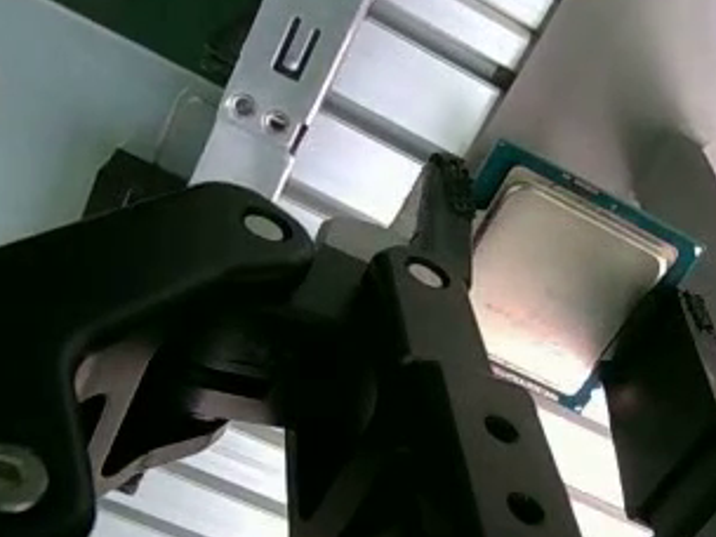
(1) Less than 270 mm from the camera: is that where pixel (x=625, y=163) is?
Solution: no
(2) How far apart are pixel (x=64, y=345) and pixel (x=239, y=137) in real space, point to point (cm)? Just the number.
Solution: 11.0
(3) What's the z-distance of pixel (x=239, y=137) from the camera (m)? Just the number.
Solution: 0.189
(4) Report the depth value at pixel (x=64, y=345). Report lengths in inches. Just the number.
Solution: 3.3
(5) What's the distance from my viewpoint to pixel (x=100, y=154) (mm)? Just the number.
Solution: 209
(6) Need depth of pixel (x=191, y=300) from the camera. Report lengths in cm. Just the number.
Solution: 9.9
